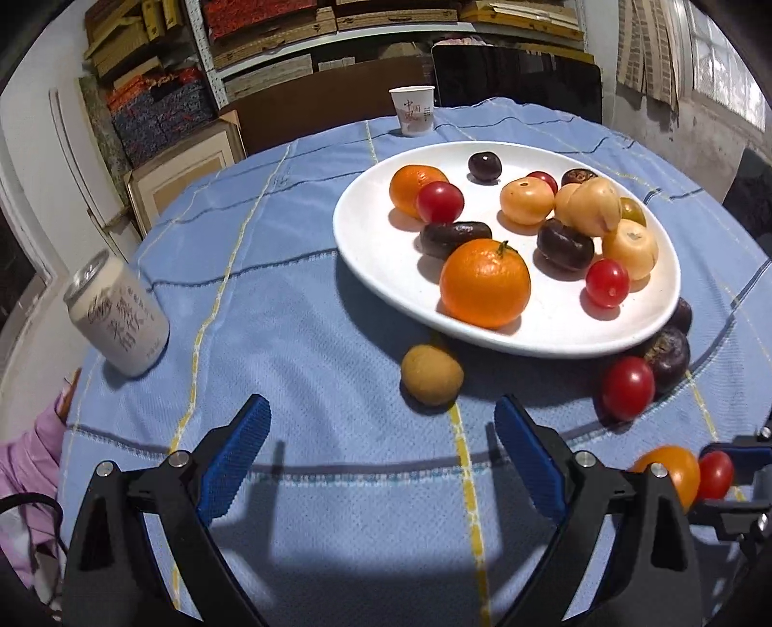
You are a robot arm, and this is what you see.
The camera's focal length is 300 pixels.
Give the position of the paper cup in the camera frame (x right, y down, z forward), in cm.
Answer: (5.0, -32.9, 36.7)
